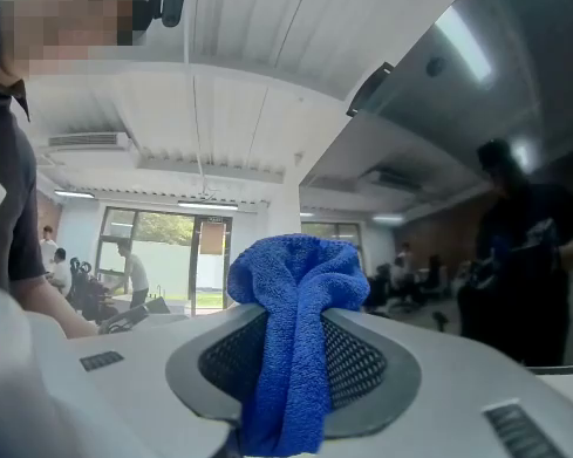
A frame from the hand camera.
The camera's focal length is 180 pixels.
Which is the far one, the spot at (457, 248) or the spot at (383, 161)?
The spot at (383, 161).

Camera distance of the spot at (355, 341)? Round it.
7 centimetres.

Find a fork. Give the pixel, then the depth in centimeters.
Not in view.

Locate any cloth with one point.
(292, 325)

